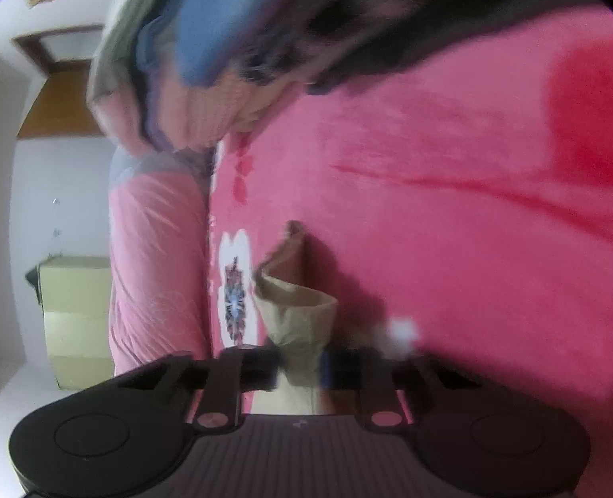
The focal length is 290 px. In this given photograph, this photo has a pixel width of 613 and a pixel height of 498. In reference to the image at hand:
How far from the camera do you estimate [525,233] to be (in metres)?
0.072

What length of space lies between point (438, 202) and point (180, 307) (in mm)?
581

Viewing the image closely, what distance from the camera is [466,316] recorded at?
0.299ft

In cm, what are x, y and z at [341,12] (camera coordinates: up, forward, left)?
(10.3, 9.8, -1.5)

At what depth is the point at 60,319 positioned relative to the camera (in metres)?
1.543

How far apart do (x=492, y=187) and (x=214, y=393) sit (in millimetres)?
102

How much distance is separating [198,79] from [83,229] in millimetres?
2398

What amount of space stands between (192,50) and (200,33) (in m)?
0.012

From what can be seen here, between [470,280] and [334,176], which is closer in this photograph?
[470,280]

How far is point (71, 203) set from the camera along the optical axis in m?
1.773

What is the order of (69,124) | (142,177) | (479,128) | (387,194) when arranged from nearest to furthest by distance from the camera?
(479,128), (387,194), (142,177), (69,124)

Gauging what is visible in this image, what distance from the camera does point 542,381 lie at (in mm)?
60

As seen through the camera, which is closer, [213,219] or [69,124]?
[213,219]

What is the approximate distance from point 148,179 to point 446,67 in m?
0.640

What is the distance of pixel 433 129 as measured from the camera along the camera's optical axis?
0.350 feet

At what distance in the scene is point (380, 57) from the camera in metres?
0.124

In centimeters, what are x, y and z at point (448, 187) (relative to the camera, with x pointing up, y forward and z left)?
(2.4, 10.1, -5.3)

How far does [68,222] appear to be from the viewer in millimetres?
1779

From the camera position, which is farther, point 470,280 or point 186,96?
point 186,96

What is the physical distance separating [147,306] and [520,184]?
62.2 cm

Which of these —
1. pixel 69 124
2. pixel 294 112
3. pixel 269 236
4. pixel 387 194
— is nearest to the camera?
pixel 387 194

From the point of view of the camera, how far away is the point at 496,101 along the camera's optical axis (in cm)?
7.8

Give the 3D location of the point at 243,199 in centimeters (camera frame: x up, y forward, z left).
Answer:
(7.0, 40.3, 8.8)
